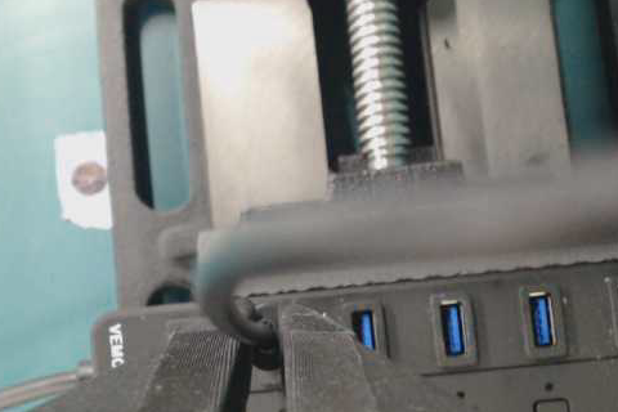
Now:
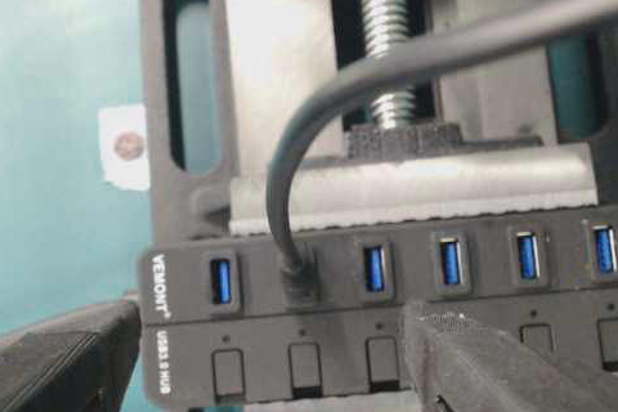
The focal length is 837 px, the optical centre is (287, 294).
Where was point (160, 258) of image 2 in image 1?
[117, 328]
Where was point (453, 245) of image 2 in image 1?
[456, 308]
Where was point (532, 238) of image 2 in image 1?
[547, 299]
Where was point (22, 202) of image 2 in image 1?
out of view
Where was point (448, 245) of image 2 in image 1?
[450, 308]
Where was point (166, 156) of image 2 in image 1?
[130, 192]
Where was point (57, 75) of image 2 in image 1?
[6, 98]
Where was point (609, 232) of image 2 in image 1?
out of view
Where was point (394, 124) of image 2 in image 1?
[386, 163]
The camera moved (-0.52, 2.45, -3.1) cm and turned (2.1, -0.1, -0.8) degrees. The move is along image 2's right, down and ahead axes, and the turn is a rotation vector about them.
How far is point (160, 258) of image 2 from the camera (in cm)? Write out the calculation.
Same point in image 1: (117, 328)
Lens distortion: small
With the camera's turn undone = (117, 328) rotated by (-2.1, 0.1, 0.8) degrees = (117, 356)
Disparity in y = 356 - 258 = 98 px
Pixels from centre = 356 - 294 = 62 px
Depth = (focal length * move down - pixels from centre * move ahead) / disparity = (837 * 2.45 - 62 * (-3.1)) / 98 = (2050.65 - (-192.2)) / 98 = 2242.85 / 98 = 22.9 cm
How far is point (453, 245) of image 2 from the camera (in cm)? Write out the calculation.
Same point in image 1: (456, 308)
Lens distortion: small
With the camera's turn undone = (456, 308) rotated by (-2.1, 0.1, 0.8) degrees = (457, 341)
Disparity in y = 341 - 245 = 96 px
Pixels from centre = 341 - 294 = 47 px
Depth = (focal length * move down - pixels from centre * move ahead) / disparity = (837 * 2.45 - 47 * (-3.1)) / 96 = (2050.65 - (-145.7)) / 96 = 2196.35 / 96 = 22.9 cm
